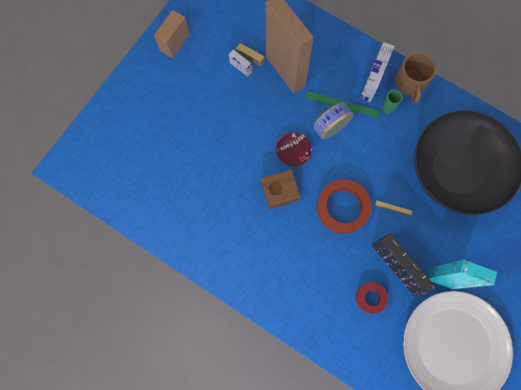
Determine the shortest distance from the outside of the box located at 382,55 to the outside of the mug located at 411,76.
~31 mm
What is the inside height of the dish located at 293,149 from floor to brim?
~10 mm
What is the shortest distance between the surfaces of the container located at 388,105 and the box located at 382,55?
~25 mm
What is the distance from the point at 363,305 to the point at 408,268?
~121 mm
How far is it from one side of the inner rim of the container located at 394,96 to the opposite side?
~29 mm
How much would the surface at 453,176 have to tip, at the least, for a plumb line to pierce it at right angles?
~0 degrees
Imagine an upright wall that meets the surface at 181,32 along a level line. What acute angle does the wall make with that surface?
~0 degrees
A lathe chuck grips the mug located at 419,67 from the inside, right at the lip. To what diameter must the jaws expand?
~64 mm
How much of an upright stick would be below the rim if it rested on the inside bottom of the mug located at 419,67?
~59 mm
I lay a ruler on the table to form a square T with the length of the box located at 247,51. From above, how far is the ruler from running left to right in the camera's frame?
~55 degrees
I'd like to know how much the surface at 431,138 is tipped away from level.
~36 degrees
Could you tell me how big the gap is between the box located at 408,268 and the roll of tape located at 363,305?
~41 mm
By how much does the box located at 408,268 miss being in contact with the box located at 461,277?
~17 mm
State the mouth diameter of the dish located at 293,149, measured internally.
~74 mm
